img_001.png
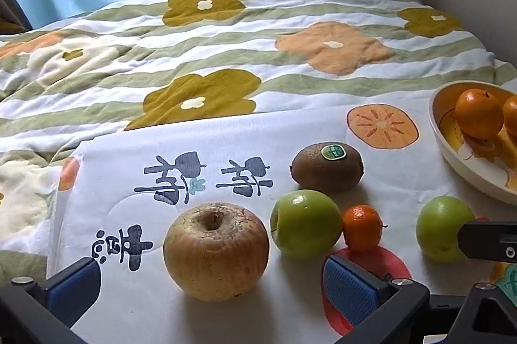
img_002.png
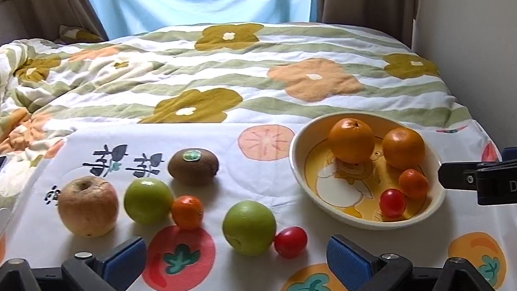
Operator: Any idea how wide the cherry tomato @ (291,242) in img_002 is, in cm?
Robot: Close to 3 centimeters.
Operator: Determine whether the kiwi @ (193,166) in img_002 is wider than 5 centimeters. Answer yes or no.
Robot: yes
